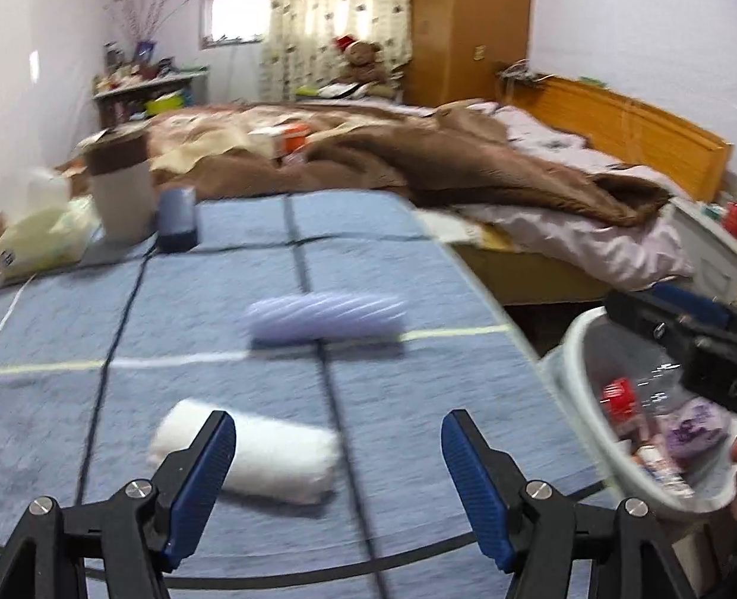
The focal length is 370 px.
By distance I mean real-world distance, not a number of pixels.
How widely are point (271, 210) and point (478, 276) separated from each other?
45.5cm

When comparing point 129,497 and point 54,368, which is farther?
point 54,368

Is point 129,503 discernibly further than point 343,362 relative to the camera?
No

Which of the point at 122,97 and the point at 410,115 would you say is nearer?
the point at 410,115

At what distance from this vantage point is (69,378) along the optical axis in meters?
0.198

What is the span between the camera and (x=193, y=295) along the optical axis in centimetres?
29.0

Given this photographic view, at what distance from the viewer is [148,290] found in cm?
28.9

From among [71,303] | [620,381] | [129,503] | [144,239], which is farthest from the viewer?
[144,239]

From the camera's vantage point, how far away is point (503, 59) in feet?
5.619

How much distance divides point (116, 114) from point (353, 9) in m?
1.757

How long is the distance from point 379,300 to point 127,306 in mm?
217

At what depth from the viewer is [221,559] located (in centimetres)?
13.1

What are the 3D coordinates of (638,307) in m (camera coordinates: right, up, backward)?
(0.125, -0.001, -0.134)

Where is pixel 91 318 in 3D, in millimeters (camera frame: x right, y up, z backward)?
(-240, -13, -252)

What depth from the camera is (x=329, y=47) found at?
213.1cm

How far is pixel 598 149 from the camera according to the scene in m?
1.255

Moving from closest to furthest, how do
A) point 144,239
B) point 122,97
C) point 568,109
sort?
1. point 144,239
2. point 568,109
3. point 122,97

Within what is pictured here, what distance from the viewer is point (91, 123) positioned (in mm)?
1604

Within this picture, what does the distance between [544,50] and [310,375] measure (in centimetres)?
225.8

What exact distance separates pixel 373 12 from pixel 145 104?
167.4 cm

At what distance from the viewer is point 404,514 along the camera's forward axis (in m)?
0.164

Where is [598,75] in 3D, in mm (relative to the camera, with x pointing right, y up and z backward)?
(1118, 1076, -1245)

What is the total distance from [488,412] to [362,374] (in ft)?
0.287
